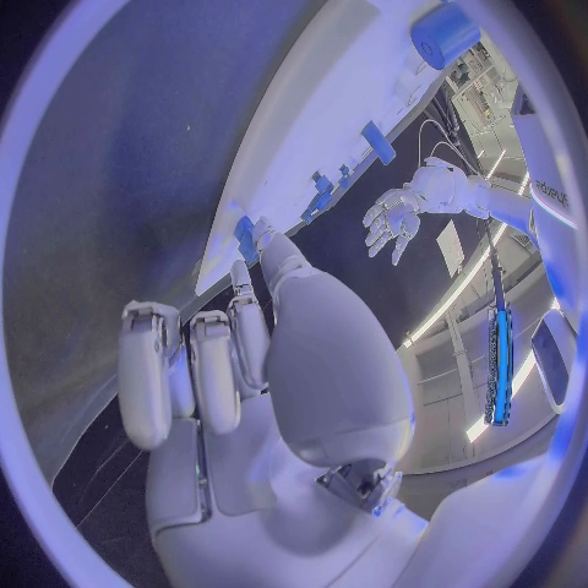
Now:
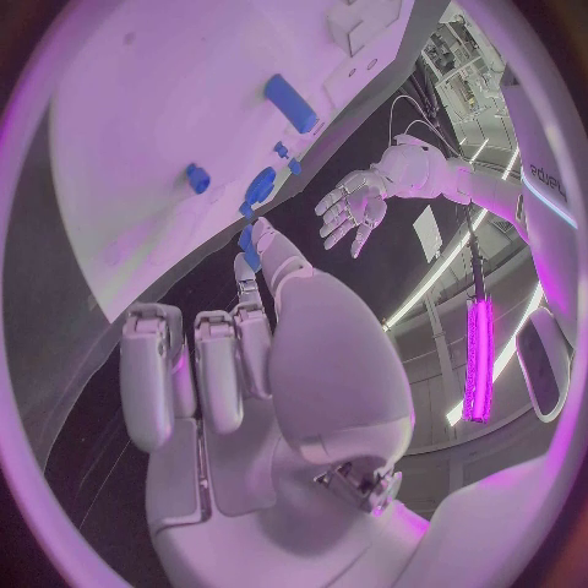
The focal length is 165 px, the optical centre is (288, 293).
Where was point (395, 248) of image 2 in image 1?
[419, 263]
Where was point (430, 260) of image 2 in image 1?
[452, 275]
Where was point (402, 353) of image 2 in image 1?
[422, 371]
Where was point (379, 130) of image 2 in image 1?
[408, 151]
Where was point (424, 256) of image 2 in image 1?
[447, 272]
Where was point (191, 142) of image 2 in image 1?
[327, 156]
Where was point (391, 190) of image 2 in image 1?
[423, 207]
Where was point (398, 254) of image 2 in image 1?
[422, 269]
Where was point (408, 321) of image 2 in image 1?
[430, 339]
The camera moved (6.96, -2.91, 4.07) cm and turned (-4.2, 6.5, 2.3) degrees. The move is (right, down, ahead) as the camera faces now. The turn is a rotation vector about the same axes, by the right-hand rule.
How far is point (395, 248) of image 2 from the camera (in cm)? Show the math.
In image 1: (419, 263)
Lens distortion: too large to triangulate
Estimated depth ~ 104.2 cm
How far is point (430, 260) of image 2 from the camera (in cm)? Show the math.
In image 1: (452, 275)
Lens distortion: too large to triangulate
Estimated depth ~ 103.0 cm
